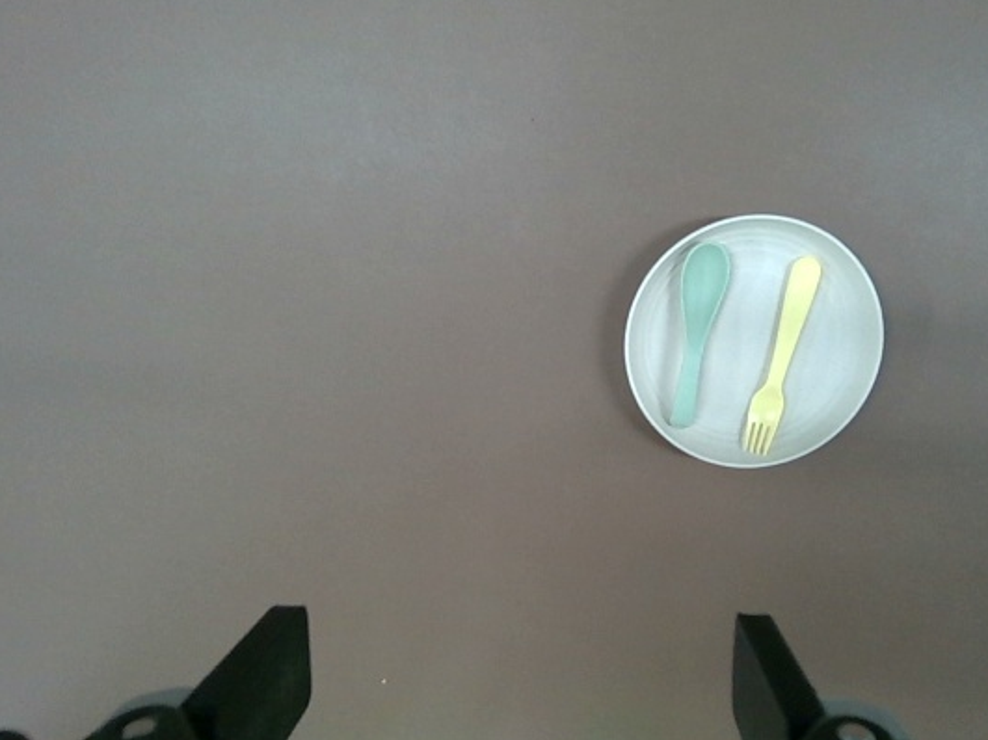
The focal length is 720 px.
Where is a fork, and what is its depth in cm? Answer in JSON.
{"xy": [767, 406], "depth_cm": 58.3}
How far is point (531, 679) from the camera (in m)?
0.658
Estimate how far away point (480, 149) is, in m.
0.551
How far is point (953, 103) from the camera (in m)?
0.534
